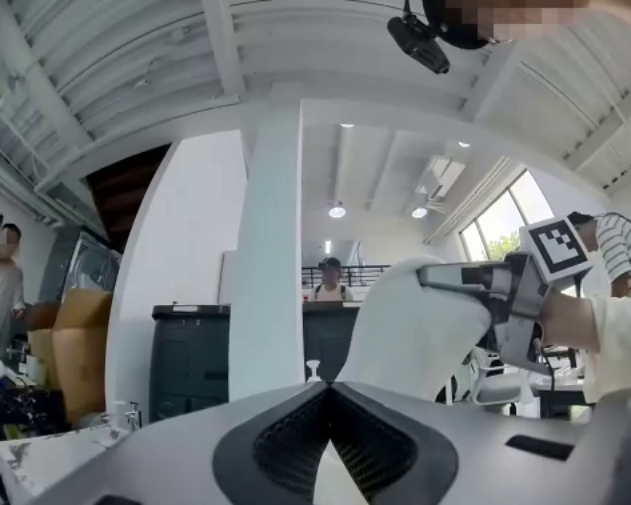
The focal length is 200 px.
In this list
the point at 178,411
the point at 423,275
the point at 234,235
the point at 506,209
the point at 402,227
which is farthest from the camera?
the point at 402,227

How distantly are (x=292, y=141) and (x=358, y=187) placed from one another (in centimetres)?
656.0

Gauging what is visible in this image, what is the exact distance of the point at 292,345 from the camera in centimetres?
55.5

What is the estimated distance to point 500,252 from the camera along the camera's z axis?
4625mm

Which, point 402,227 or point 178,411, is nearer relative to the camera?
point 178,411

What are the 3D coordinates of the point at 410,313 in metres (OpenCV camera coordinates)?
(0.108, 0.069, 0.207)

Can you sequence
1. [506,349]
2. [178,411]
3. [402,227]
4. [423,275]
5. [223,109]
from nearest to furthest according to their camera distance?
[506,349] < [423,275] < [178,411] < [223,109] < [402,227]

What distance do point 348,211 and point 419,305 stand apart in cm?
788.4

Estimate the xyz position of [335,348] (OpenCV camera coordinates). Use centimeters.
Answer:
(8.7, 43.4, 83.8)

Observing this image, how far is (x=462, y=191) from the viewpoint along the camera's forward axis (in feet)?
17.905

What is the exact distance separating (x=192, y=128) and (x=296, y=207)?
137.8 cm

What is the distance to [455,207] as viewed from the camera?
19.123 ft

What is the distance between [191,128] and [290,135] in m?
1.021

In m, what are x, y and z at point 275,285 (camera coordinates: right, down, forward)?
(-0.130, 0.106, 0.640)

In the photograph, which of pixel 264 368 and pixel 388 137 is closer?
pixel 264 368

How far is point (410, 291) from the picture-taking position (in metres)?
0.220

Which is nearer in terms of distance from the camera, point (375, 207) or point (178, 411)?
point (178, 411)

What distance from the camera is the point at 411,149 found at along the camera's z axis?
17.643 feet

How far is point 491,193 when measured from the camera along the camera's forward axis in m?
4.849

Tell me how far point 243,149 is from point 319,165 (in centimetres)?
380.4

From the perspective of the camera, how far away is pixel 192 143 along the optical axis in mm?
1625

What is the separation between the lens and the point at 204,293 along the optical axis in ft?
5.924

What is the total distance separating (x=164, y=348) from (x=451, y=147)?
23.394 feet
